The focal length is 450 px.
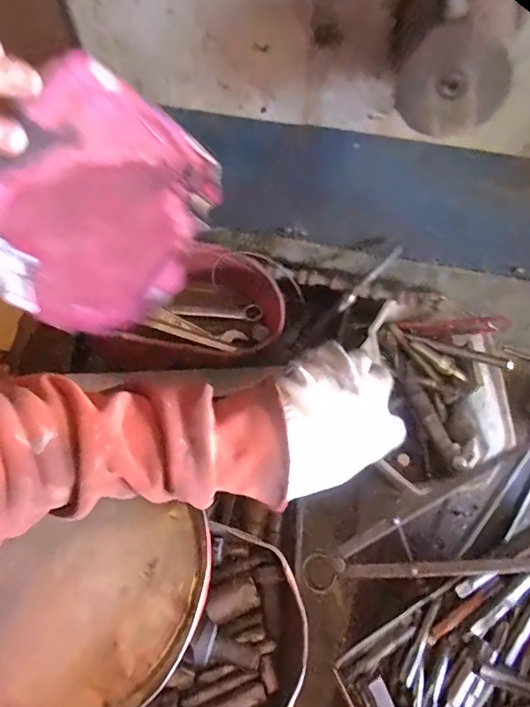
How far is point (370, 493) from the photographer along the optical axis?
0.400 metres

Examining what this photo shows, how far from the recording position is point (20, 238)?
28.7 centimetres

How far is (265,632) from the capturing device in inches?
12.28

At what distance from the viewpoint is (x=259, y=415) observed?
0.995ft

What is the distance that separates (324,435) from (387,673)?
0.525 ft

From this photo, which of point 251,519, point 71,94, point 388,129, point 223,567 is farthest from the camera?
point 251,519

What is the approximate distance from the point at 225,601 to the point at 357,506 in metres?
0.146

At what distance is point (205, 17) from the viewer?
274mm

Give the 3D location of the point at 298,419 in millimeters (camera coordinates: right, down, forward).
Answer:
(23, 46, 313)

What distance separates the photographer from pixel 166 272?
0.404m

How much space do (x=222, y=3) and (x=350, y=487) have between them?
0.375 meters

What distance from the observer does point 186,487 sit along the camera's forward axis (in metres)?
0.280

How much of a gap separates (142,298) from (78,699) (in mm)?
287

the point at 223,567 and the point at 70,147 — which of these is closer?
the point at 70,147

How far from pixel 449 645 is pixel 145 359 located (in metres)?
0.311

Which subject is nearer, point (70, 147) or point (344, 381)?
point (70, 147)

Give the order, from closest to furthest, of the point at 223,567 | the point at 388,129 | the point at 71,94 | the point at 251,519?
the point at 71,94, the point at 388,129, the point at 223,567, the point at 251,519

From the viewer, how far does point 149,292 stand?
0.399 metres

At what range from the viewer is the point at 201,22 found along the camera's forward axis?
0.277m

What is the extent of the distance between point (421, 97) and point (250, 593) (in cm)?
32.5

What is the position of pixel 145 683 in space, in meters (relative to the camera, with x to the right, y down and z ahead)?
(-0.074, 0.204, 0.276)

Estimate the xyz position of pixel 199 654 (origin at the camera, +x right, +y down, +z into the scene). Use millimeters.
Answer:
(-41, 191, 284)

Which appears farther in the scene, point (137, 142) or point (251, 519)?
point (251, 519)
